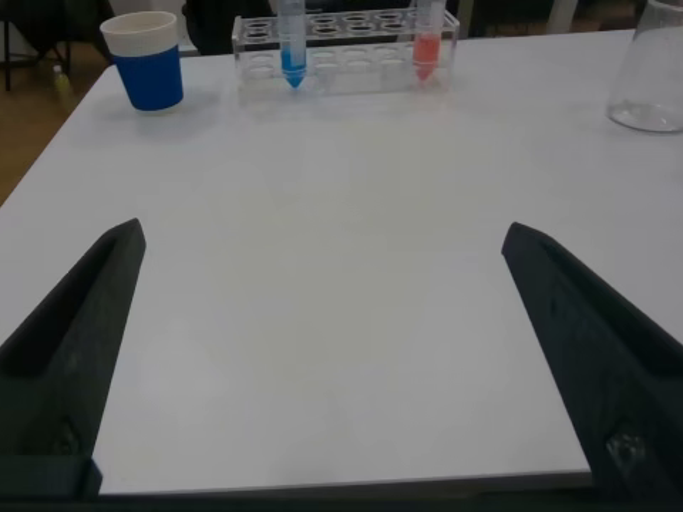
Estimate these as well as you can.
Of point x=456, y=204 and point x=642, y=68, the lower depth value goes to point x=456, y=204.
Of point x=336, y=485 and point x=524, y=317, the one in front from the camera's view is point x=336, y=485.
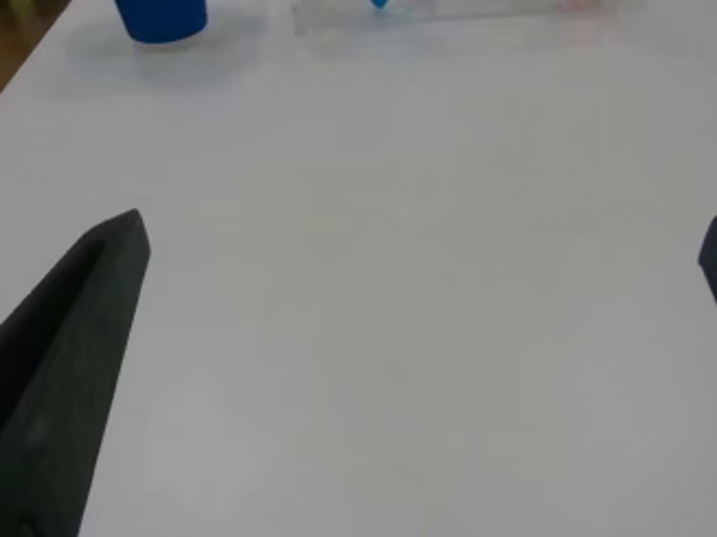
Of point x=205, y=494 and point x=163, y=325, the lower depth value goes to point x=205, y=494.
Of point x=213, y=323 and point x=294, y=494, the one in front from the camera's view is point x=294, y=494.
